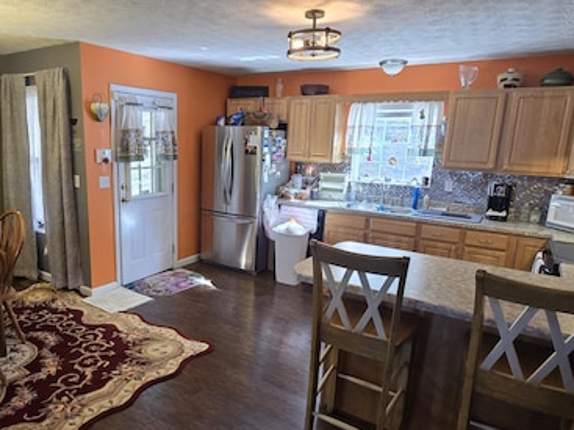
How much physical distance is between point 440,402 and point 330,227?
8.38ft

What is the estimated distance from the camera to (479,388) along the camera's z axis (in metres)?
1.76

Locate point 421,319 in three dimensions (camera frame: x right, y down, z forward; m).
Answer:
(0.69, 0.56, 2.23)

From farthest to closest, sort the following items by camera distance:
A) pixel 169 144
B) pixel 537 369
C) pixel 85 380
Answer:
pixel 169 144, pixel 85 380, pixel 537 369

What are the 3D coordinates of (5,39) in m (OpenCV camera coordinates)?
(-2.62, -1.62, 3.44)

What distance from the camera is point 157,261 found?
4.69 meters

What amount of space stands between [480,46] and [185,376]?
3686mm

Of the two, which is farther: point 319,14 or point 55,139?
point 55,139

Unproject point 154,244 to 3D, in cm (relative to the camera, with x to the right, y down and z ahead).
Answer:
(-162, 36, 463)

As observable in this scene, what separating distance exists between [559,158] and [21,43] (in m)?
5.12

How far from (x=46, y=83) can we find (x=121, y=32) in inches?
45.0

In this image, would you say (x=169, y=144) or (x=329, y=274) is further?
(x=169, y=144)

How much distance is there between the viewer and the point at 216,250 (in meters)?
5.17

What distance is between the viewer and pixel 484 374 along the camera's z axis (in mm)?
1740

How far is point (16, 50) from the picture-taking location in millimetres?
3936

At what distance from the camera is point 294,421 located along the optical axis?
239 centimetres

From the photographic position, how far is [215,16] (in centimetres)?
277

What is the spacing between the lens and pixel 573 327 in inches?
72.6

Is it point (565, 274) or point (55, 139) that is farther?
point (55, 139)

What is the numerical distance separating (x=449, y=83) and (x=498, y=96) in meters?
0.60

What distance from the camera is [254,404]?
8.23 feet

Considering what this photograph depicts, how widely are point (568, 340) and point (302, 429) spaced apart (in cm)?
142

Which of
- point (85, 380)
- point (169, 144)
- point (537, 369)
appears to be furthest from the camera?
point (169, 144)
